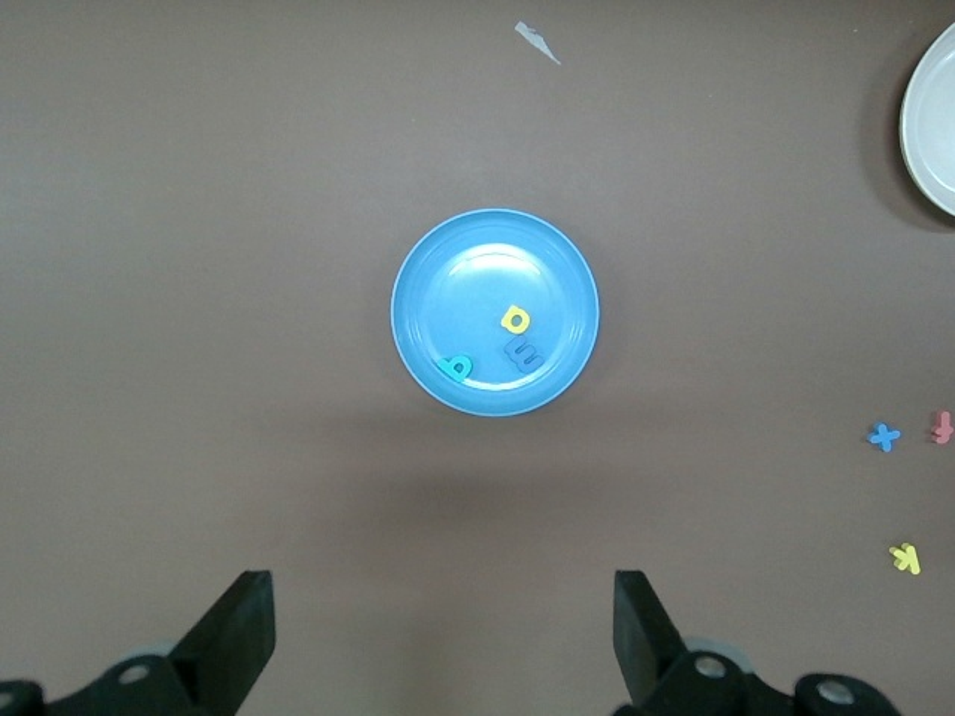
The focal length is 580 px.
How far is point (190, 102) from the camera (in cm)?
55.0
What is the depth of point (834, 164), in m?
0.548
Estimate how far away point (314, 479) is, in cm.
59.8
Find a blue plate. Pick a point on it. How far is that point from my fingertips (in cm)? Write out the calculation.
Where the fingertips would meet: pixel (445, 583), depth ≈ 16.4 cm
Blue plate: pixel (496, 306), depth ≈ 56.6 cm
Ahead = object depth − fingertip depth = 56.6 − 16.4 = 40.2 cm
Right of the fingertips ≈ 2.4 cm
Down from the fingertips ≈ -11.9 cm
Total distance = √(ahead² + right² + down²) = √(40.2² + 2.4² + (-11.9)²) = 42.0 cm
